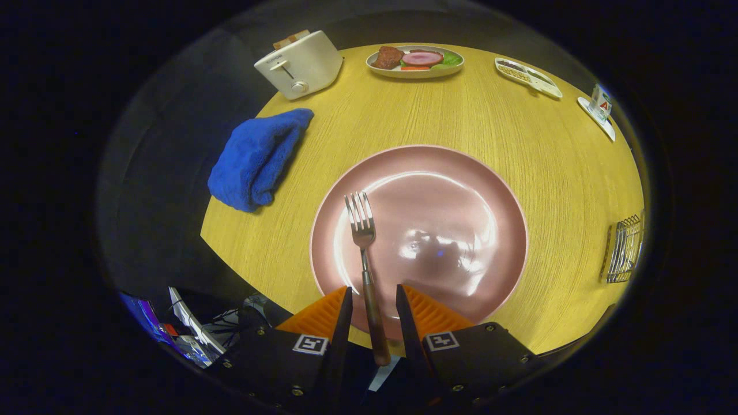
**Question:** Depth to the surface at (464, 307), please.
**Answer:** 12.3 cm

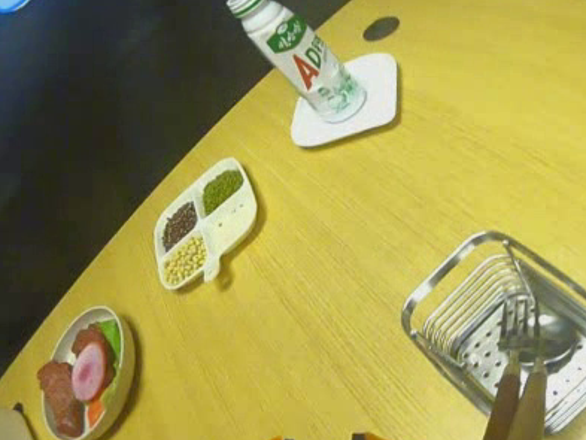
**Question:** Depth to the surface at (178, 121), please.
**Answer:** 76.0 cm

